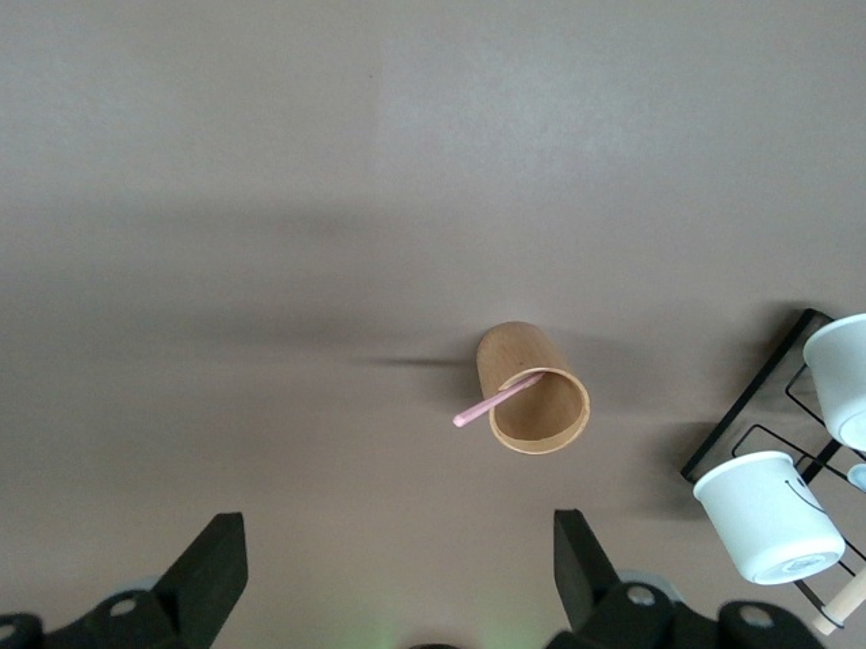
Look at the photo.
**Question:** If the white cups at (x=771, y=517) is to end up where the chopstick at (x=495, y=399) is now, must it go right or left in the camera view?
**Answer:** left

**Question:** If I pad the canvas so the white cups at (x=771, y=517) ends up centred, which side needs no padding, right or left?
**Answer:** left

